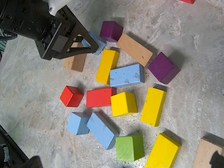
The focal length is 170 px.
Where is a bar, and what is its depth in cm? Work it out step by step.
Pixel: (126, 75)
Endpoints: (110, 78), (144, 72)
Span in pixels = sqrt((144 - 110)**2 + (78 - 72)**2) = 35 px
Real span ~ 6.1 cm
Depth = focal length * real span / span in pixels = 170 * 6.1 / 35 = 29.6 cm
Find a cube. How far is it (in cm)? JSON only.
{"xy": [76, 123], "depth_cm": 30.0}
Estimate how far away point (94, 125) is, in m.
0.296
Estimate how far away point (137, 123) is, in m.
0.271
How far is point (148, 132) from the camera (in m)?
0.257
